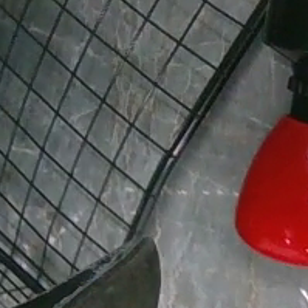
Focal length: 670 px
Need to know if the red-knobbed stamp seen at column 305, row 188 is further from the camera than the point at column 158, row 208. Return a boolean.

false

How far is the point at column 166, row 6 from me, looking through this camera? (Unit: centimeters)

21.9

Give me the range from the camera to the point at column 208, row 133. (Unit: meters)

0.216

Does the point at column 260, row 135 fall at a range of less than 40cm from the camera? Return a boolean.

true

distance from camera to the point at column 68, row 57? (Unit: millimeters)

242

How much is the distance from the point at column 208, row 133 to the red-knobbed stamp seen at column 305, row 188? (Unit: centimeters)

5.4

